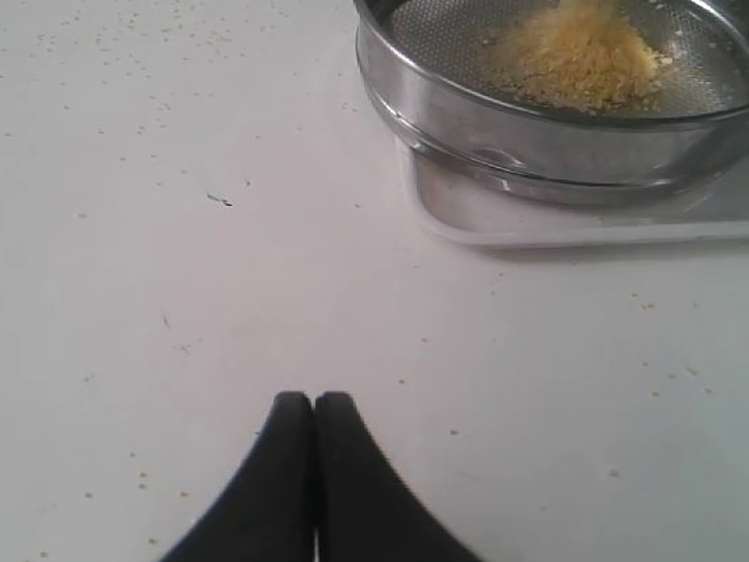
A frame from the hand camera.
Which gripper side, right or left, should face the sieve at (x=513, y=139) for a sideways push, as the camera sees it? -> Right
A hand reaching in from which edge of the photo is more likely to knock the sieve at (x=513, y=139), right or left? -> Right
